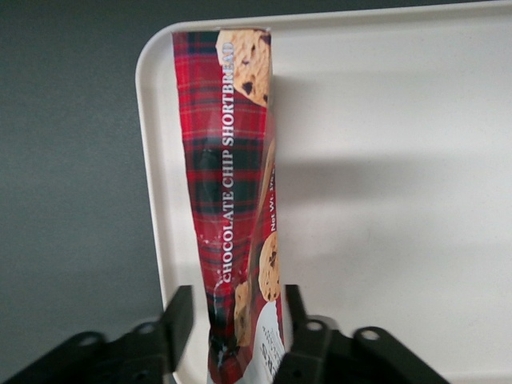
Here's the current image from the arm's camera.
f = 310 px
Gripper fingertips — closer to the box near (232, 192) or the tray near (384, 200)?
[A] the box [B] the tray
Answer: A
